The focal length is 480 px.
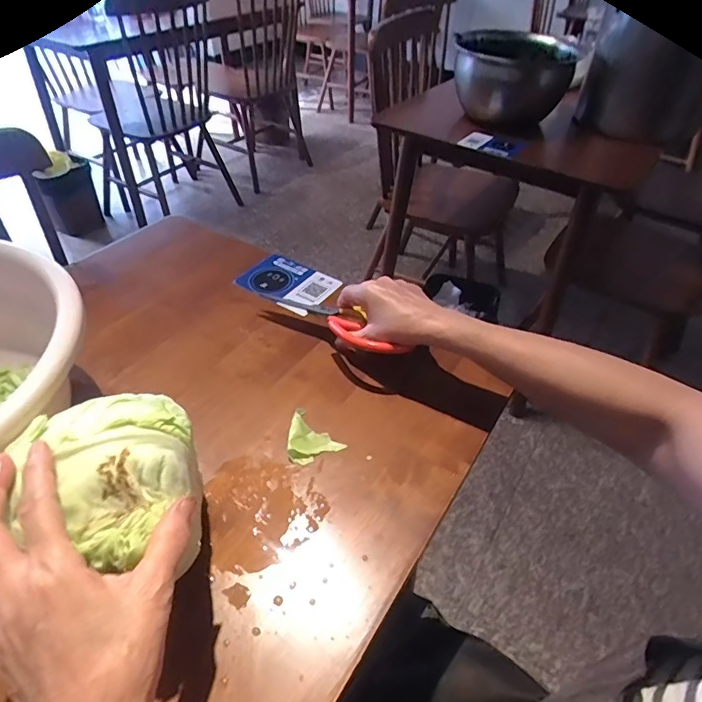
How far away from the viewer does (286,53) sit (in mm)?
2351

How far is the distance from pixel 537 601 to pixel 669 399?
904 millimetres

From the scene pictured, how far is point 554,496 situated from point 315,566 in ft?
3.514

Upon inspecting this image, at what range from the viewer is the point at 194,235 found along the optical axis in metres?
0.752

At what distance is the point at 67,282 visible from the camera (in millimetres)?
430

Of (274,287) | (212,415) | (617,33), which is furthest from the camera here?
(617,33)

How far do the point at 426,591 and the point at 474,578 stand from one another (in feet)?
0.433

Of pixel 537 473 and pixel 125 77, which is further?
pixel 125 77

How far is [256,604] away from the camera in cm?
35.8

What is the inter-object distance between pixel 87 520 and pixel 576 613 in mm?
1139

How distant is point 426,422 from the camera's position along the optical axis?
18.92 inches

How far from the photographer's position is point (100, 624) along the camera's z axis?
229mm

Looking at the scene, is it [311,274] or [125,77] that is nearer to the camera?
[311,274]

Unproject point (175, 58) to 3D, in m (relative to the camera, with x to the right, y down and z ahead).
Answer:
(-0.672, -1.119, 1.820)

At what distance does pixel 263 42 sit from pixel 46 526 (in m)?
2.455

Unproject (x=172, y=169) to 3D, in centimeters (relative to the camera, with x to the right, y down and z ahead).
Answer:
(-96.6, -98.4, 257.4)

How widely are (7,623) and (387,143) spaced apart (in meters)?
1.438

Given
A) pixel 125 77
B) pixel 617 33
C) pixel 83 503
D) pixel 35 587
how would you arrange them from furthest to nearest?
pixel 125 77 > pixel 617 33 > pixel 83 503 > pixel 35 587

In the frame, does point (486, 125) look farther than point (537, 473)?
No

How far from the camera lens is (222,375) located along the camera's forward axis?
530 millimetres

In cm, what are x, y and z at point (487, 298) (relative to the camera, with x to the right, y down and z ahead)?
(44.8, -17.3, 155.8)

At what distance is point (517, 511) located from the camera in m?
1.222

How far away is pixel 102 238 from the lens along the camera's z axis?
2288mm
